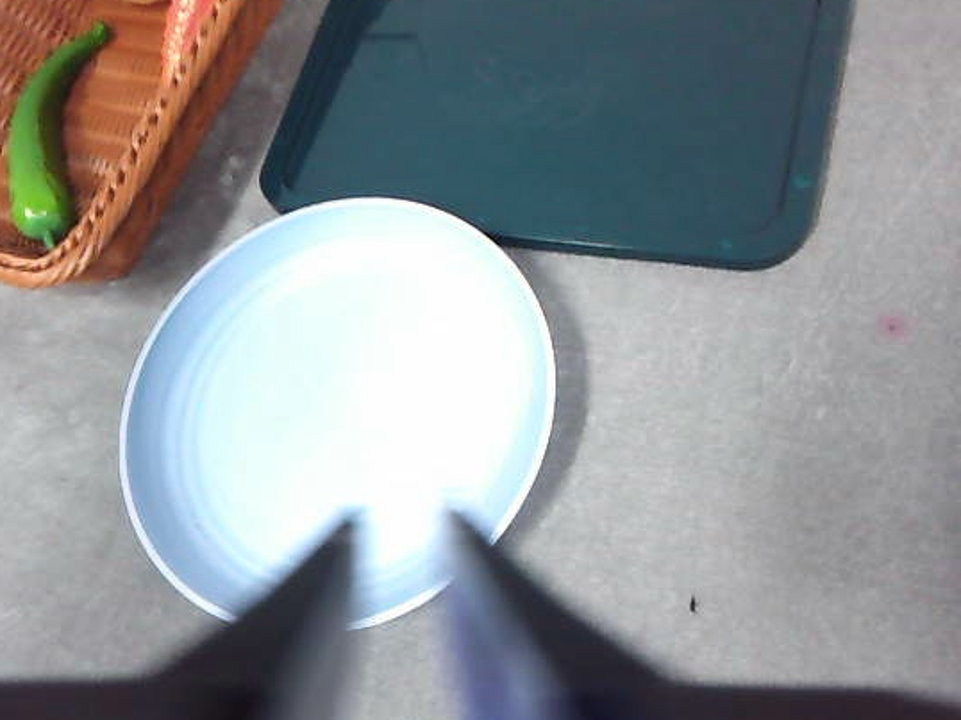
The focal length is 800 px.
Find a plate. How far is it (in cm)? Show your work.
Pixel: (350, 365)
Edge pixels: (125, 399), (551, 422)
Size in the image = √((551 − 125)² + (422 − 399)²) = 427 px
Real size ≈ 19.6 cm
Depth = focal length × real size ÷ size in the image = 800 × 19.6 ÷ 427 = 36.7 cm
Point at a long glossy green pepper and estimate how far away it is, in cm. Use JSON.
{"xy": [38, 168], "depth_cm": 43.0}
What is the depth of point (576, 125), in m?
0.385
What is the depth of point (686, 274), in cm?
34.5
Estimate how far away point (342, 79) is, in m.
0.442
